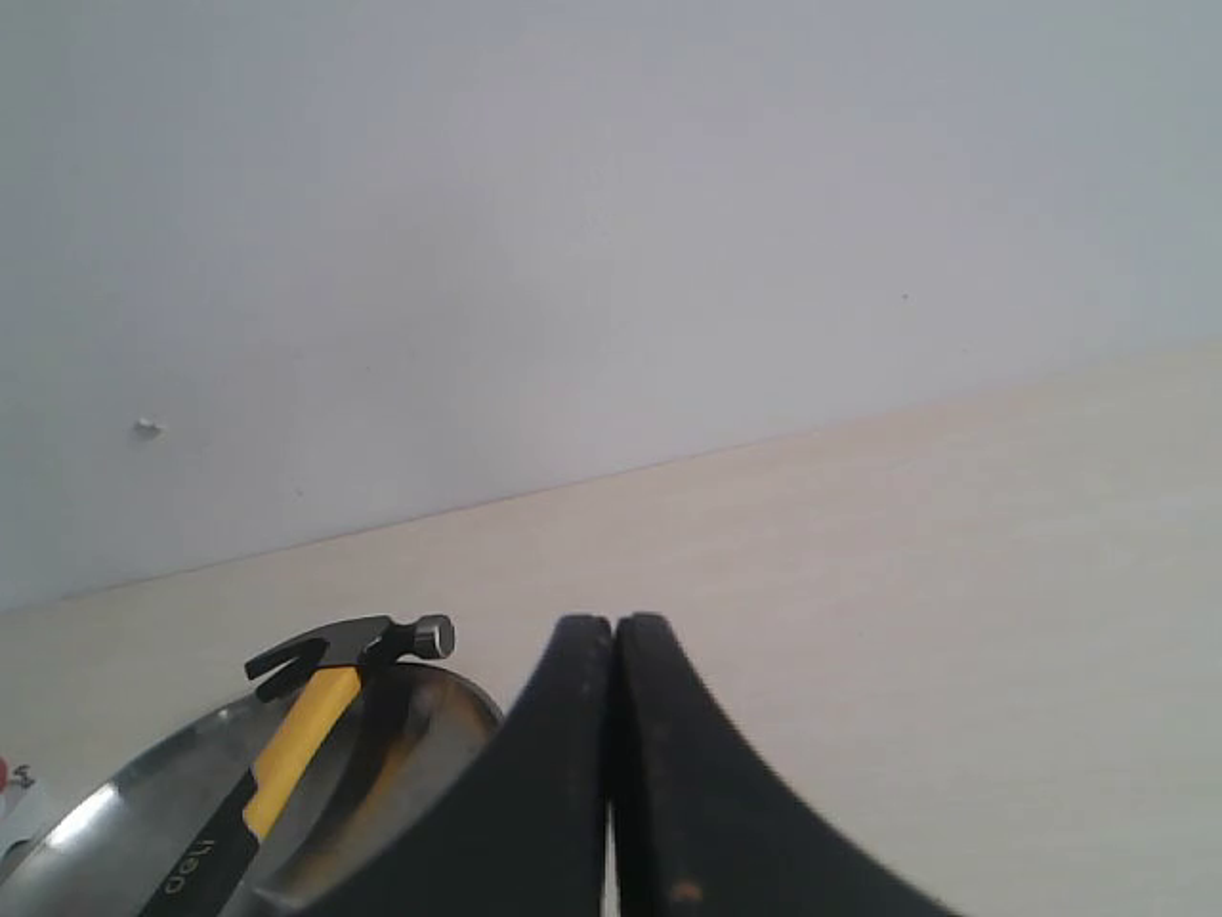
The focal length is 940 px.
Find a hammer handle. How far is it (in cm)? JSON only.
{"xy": [197, 887], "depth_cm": 36.3}
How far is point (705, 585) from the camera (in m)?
0.524
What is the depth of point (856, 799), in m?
0.369
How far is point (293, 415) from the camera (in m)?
0.659
